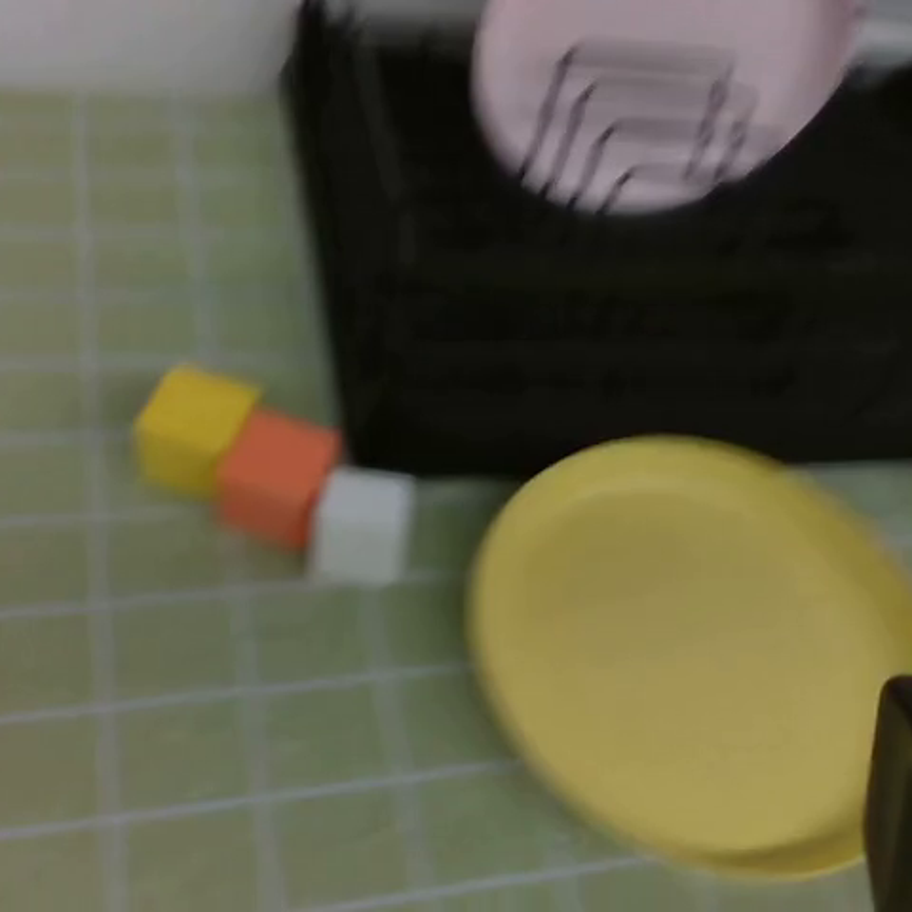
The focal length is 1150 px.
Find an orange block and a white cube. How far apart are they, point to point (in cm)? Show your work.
Orange block: at (272, 474), depth: about 42.1 cm
White cube: at (365, 508), depth: about 42.1 cm
Difference in the image plane: about 3.6 cm
Depth difference = 42.1 - 42.1 = 0.0 cm
Straight-line distance = sqrt(difference in the image plane^2 + depth difference^2) = sqrt(3.6^2 + 0.0^2) = 3.6 cm
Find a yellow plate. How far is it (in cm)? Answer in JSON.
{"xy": [690, 627], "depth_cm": 45.8}
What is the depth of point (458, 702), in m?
0.418
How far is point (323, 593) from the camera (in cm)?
43.4
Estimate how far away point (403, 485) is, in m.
0.433
